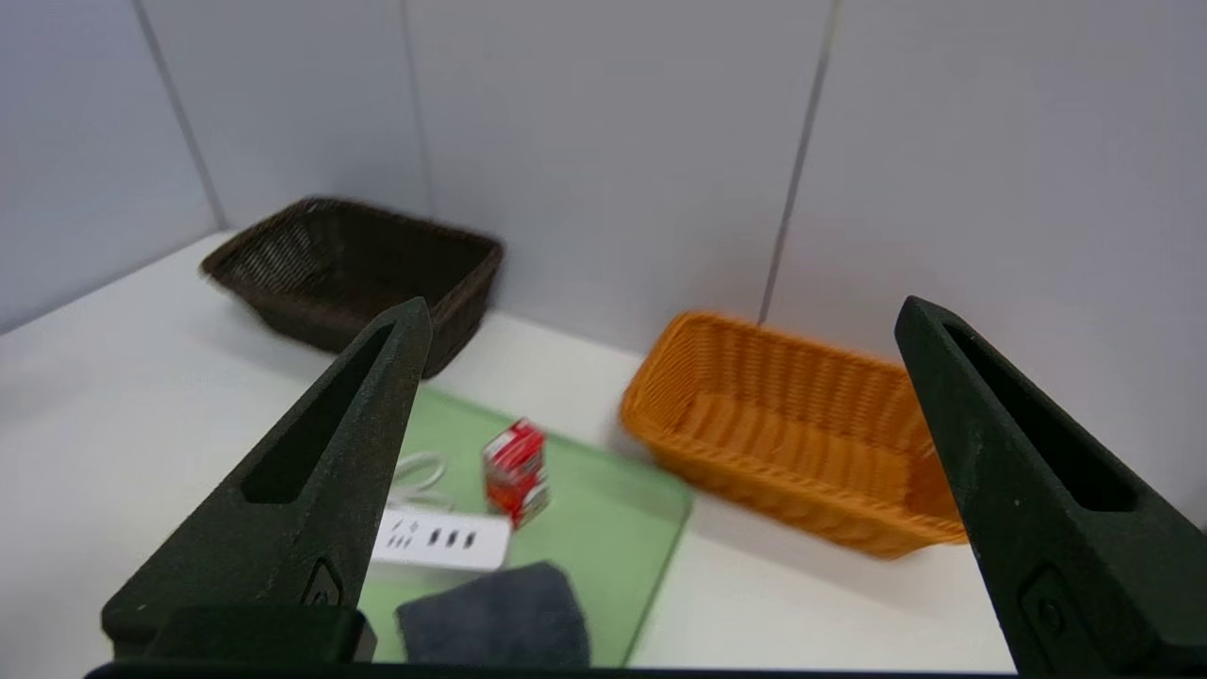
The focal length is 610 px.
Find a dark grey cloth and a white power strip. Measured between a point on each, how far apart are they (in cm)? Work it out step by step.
Dark grey cloth: pixel (504, 621), depth ≈ 40.5 cm
White power strip: pixel (425, 538), depth ≈ 47.3 cm
Gap in the image plane ≈ 8.0 cm
Depth gap = 47.3 - 40.5 = 6.8 cm
Total distance = sqrt(gap in the image plane^2 + depth gap^2) = sqrt(8.0^2 + 6.8^2) = 10.5 cm
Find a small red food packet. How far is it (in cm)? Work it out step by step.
Pixel: (513, 455)
Edge pixels: (484, 476), (545, 472)
Span in pixels = sqrt((545 - 484)^2 + (476 - 472)^2) = 61 px
True span ≈ 4.9 cm
Distance from the camera = focal length * true span / span in pixels = 610 * 4.9 / 61 = 49.0 cm
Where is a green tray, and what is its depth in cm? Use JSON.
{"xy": [605, 529], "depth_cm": 52.0}
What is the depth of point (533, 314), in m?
0.76
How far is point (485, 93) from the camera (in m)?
0.60
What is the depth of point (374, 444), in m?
0.09
